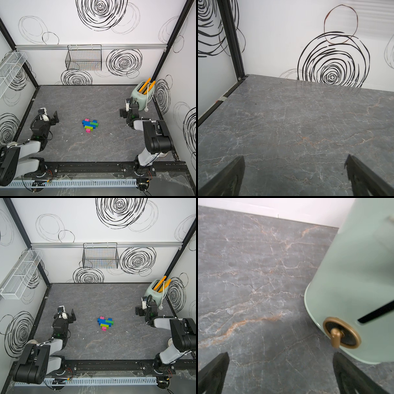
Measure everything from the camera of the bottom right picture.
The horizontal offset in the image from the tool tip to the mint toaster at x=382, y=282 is 2.5 in to the right.
